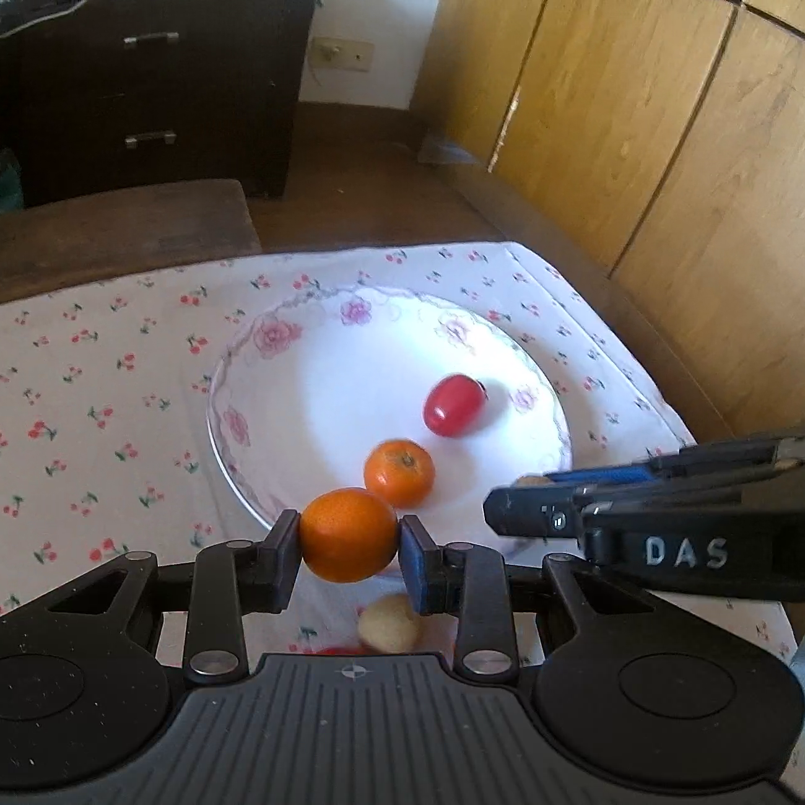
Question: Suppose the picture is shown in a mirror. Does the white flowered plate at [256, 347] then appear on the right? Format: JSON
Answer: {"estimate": "yes"}

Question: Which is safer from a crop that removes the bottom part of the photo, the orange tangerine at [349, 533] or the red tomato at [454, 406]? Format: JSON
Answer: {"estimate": "the red tomato"}

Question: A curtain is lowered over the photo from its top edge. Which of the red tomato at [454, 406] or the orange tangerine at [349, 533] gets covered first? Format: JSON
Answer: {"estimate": "the red tomato"}

